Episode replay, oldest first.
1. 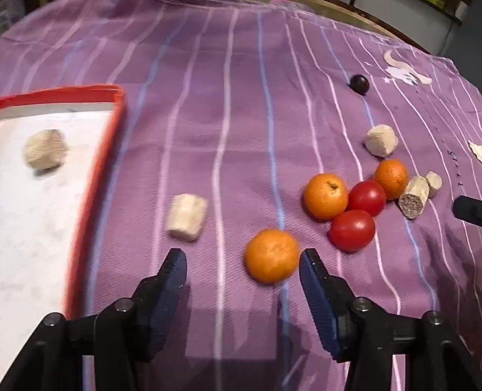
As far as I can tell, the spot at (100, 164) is 16.1 centimeters from the camera.
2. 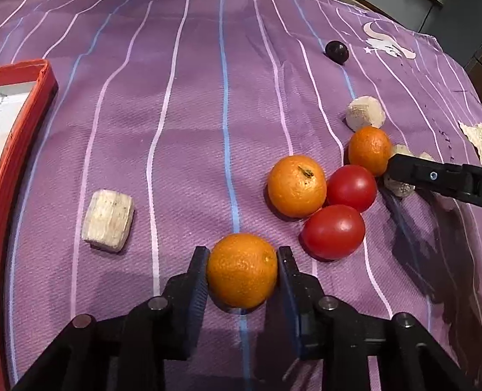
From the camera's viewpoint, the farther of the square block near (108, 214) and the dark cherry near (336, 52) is the dark cherry.
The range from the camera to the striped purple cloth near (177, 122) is 16.0 centimeters.
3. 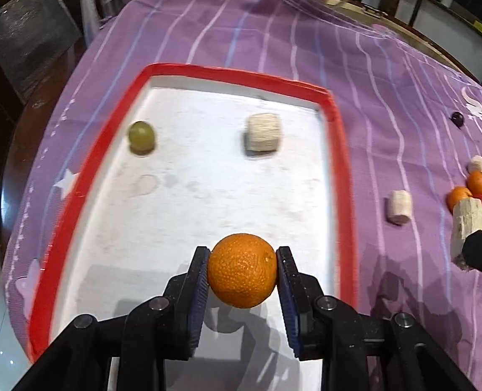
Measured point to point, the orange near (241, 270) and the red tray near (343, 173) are 13.7 centimeters apart.
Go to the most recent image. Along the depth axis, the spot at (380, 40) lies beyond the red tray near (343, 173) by 19.2 centimeters.
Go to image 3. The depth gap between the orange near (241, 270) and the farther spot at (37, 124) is 16.7 centimeters.
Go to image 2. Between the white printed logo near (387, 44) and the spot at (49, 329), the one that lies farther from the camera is the white printed logo near (387, 44).
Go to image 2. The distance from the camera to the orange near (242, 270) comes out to 10.1 centimeters.
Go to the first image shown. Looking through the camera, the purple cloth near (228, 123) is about 22.4 centimeters away.
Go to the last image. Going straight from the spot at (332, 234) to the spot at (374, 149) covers 11.5 centimeters.
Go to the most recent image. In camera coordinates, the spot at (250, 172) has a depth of 21.7 centimeters.
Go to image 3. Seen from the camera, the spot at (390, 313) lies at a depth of 16.7 centimeters.
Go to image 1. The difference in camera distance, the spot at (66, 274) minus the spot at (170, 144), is -6.1 centimeters.
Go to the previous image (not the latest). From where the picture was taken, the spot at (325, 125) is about 18.8 centimeters away.
